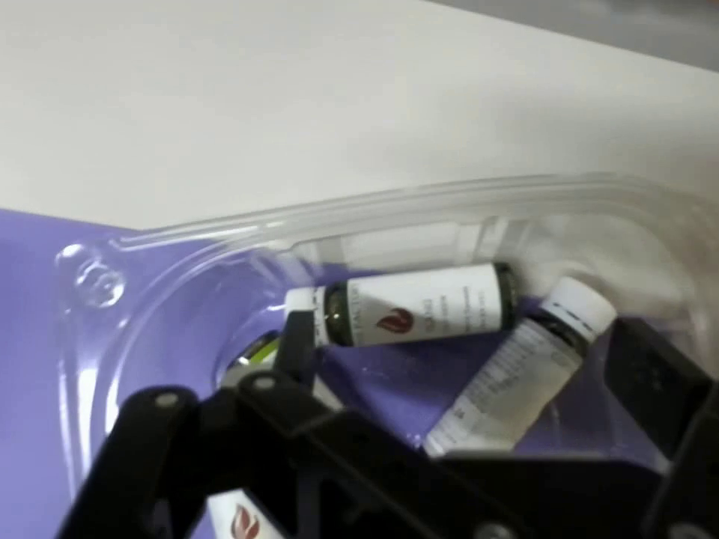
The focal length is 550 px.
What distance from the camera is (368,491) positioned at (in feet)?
0.263

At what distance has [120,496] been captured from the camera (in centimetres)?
8.3

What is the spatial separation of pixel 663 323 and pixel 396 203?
0.107m

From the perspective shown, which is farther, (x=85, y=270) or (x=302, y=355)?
(x=85, y=270)

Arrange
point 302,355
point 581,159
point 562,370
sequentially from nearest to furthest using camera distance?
point 302,355 → point 562,370 → point 581,159

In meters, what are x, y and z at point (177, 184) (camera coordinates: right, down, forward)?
(-0.073, -0.034, 0.220)

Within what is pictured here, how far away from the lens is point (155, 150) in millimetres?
222

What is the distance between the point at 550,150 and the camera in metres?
0.209

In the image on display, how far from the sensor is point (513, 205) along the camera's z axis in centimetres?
20.8

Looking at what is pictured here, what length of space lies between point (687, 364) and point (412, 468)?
0.272 ft

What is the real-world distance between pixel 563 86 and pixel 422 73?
5.4cm

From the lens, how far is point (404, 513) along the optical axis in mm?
74

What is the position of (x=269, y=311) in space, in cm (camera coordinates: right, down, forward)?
(-3.4, 1.6, 21.2)

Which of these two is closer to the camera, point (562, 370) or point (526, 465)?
point (526, 465)

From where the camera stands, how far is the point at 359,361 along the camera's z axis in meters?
0.206

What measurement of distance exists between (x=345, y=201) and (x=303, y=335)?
0.086 metres

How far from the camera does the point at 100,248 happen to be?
219mm
